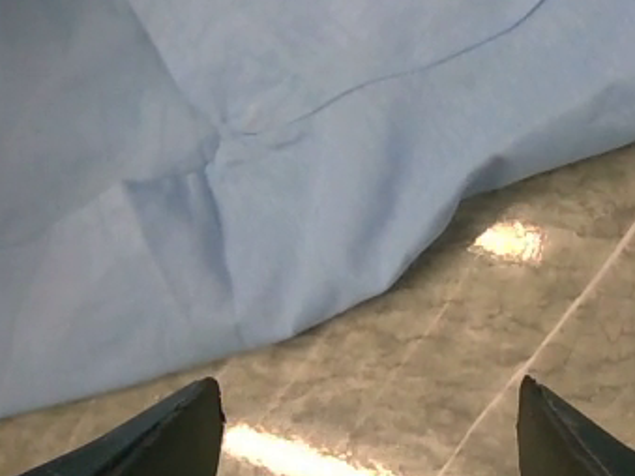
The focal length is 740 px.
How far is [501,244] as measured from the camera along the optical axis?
291mm

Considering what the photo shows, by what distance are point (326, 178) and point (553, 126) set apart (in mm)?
101

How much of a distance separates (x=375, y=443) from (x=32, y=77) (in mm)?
261

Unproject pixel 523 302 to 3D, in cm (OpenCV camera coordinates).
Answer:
(8.1, 2.5, 28.3)

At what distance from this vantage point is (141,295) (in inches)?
13.27

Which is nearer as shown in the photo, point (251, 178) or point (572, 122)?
point (572, 122)

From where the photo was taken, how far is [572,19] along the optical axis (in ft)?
0.858

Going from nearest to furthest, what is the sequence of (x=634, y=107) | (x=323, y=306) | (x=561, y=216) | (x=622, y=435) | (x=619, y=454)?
(x=619, y=454) → (x=634, y=107) → (x=622, y=435) → (x=561, y=216) → (x=323, y=306)

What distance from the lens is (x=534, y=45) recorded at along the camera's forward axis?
0.270 meters

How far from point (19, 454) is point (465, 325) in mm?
239

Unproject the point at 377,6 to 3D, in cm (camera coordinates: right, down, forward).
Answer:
(2.6, -9.7, 31.8)

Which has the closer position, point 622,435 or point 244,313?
point 622,435

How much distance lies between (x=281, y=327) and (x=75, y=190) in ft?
0.459

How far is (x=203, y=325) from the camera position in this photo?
0.331m

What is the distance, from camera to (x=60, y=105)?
1.297 feet

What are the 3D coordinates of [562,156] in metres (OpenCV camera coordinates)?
(0.088, -0.029, 0.259)

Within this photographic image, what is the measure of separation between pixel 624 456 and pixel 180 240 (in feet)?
0.844

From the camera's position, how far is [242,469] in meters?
0.325

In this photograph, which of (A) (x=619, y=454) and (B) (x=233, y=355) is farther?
(B) (x=233, y=355)

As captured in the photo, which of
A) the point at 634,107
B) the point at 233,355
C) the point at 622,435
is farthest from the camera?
the point at 233,355

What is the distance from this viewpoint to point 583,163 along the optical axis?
282mm

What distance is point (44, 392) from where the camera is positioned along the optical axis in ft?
1.227

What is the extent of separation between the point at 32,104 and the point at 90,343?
0.132 metres
